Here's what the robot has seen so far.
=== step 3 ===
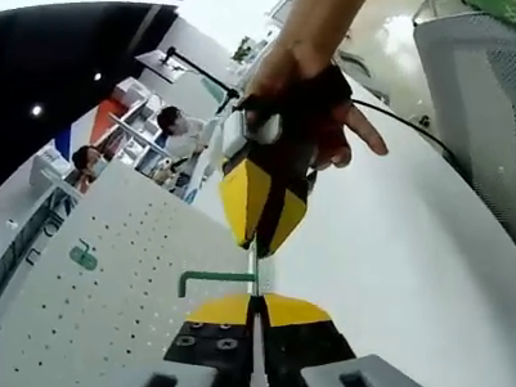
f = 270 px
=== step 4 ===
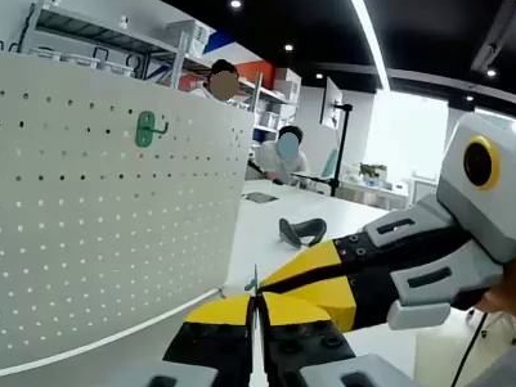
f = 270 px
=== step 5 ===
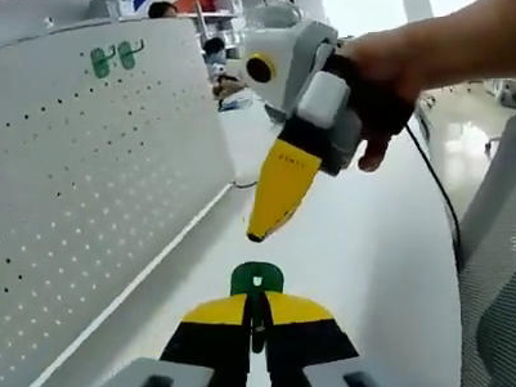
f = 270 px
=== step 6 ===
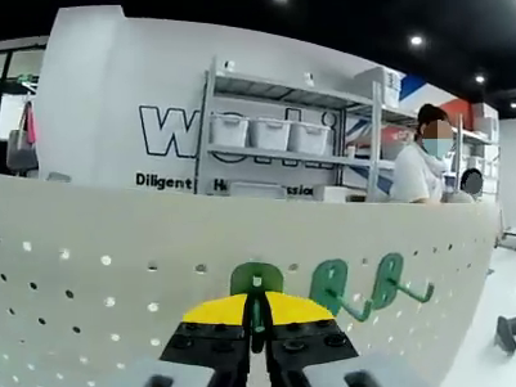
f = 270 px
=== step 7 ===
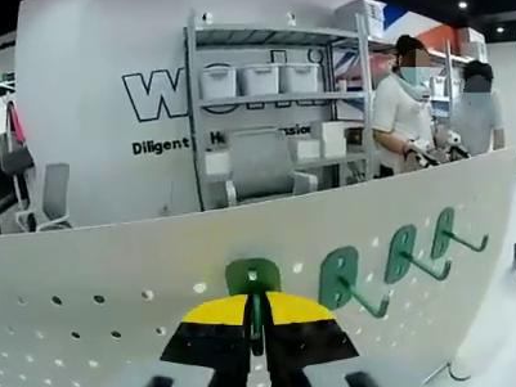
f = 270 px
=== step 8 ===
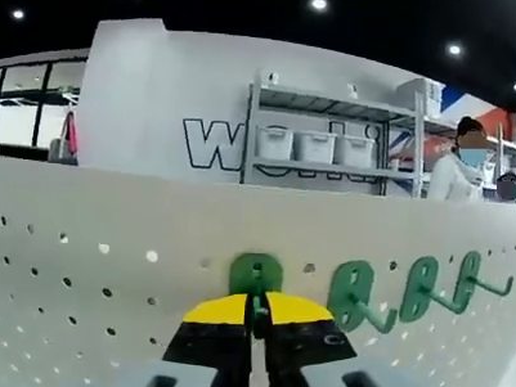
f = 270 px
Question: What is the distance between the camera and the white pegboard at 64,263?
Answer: 11.7 cm.

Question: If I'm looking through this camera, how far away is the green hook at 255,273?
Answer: 12.7 cm.

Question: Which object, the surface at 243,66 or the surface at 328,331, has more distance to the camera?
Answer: The surface at 243,66.

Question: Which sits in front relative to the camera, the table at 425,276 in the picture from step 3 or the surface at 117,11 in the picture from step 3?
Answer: The table at 425,276 in the picture from step 3.

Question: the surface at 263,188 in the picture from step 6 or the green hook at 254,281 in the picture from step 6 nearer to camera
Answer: The green hook at 254,281 in the picture from step 6.

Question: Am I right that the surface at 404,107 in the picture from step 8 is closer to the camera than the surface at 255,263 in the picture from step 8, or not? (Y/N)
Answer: N.

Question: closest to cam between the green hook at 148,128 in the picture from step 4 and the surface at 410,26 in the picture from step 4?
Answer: The green hook at 148,128 in the picture from step 4.

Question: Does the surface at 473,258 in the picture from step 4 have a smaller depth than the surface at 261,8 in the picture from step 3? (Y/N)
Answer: Y.

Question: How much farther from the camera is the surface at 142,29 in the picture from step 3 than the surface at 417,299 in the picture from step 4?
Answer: 392.6 cm.

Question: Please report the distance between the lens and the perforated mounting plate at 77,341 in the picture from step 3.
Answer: 25.5 cm.

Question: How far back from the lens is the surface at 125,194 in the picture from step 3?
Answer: 47.5 cm.

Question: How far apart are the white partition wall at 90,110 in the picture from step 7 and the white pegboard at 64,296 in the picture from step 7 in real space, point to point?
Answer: 247.2 cm.

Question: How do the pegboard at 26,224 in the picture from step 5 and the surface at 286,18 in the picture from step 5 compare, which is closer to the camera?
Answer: The surface at 286,18 in the picture from step 5.

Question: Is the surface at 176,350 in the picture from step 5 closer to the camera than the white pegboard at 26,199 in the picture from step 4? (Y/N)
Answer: Y.

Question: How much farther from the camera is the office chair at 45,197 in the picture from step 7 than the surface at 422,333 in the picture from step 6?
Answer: 141.2 cm.

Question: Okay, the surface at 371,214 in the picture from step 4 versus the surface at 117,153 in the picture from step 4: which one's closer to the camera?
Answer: The surface at 117,153 in the picture from step 4.

